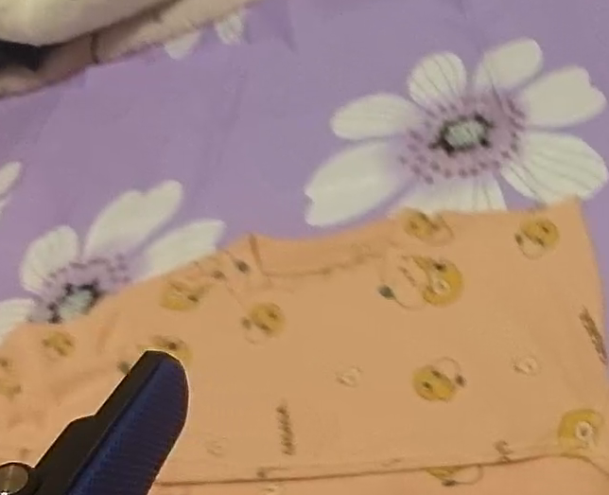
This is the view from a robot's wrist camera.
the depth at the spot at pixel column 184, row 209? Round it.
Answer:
0.48 meters
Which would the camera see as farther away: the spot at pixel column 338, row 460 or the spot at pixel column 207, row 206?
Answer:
the spot at pixel column 207, row 206
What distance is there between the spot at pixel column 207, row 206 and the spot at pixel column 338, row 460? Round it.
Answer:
0.25 meters
